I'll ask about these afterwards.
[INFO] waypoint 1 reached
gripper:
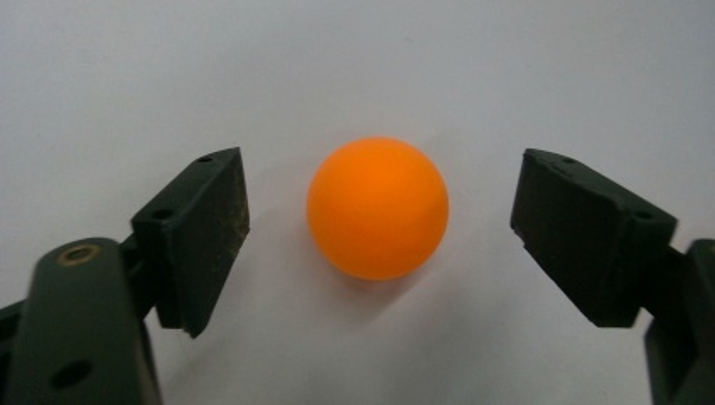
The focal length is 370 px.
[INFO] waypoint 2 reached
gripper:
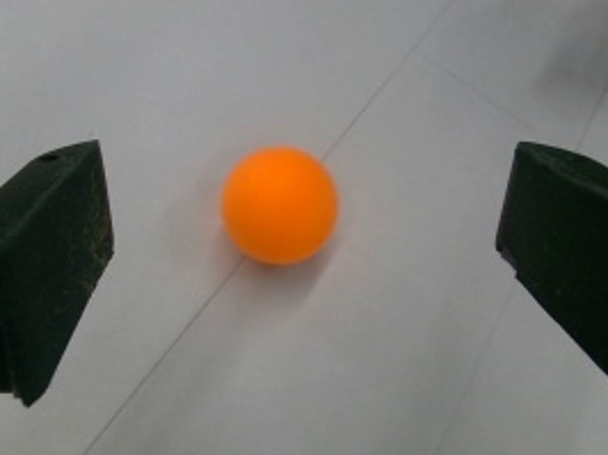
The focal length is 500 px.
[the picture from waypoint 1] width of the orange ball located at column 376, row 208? 0.038 metres
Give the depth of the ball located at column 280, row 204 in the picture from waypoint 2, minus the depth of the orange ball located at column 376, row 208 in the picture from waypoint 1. 0.065 metres
